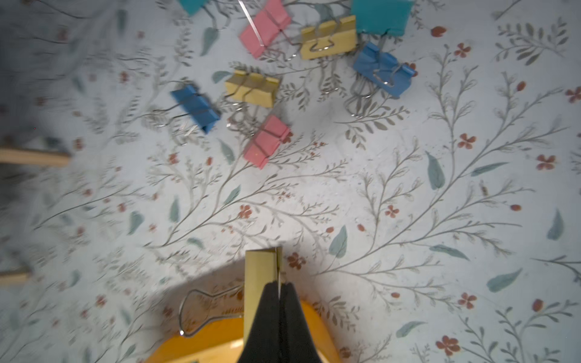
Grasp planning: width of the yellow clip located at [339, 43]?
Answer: 32mm.
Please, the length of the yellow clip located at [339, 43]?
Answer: 47mm.
